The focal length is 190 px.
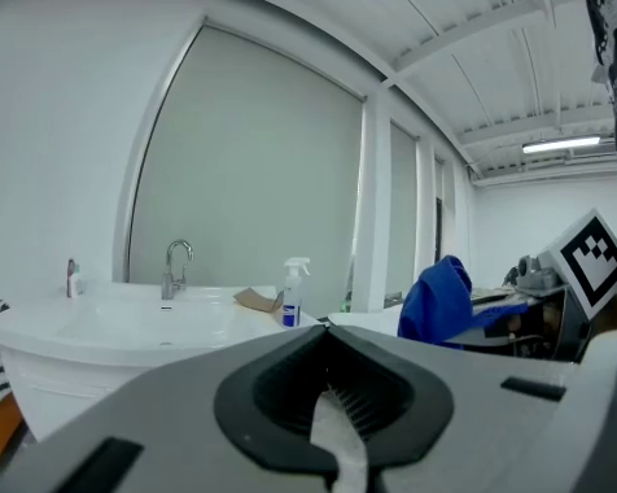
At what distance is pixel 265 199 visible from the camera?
47.64 inches

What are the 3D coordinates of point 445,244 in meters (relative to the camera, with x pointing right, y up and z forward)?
(2.043, 0.010, 2.535)

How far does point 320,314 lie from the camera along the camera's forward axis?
1.483m

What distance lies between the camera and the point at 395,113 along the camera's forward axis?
71.75 inches

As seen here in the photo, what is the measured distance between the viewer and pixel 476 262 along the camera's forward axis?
2.972 meters

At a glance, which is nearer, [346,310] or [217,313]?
[217,313]

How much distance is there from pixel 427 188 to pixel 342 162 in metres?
1.294

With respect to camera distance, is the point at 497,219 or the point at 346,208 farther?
the point at 497,219

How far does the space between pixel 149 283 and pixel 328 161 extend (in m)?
1.449

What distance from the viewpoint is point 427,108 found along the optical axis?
1.749 meters

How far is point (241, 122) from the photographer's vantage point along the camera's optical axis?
42.93 inches

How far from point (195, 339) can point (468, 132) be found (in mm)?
3756

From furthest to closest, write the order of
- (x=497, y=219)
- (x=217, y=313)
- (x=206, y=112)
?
1. (x=497, y=219)
2. (x=206, y=112)
3. (x=217, y=313)

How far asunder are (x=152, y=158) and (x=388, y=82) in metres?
2.139

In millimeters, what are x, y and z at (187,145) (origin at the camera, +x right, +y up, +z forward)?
(-692, 554, 939)

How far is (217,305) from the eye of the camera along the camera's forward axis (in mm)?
793

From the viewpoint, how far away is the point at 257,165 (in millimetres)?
1167

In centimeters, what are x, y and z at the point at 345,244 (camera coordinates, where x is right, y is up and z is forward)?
(30.6, 1.5, 160.2)

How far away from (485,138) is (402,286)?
2.505 m

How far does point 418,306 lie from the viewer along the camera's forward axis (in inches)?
5.14

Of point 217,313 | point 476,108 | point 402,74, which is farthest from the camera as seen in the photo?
point 476,108

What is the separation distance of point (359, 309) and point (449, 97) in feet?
8.599
